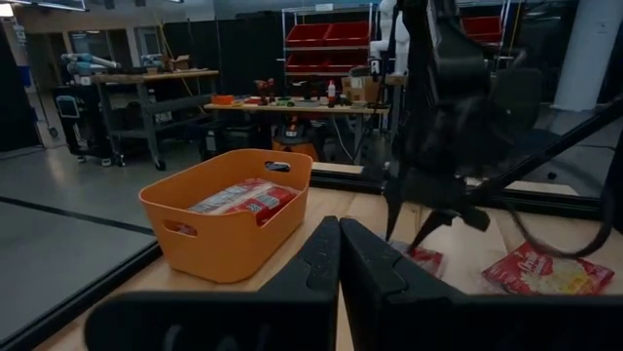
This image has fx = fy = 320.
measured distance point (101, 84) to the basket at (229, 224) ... 4.24 m
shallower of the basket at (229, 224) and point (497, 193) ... the basket at (229, 224)
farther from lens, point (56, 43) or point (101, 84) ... point (56, 43)
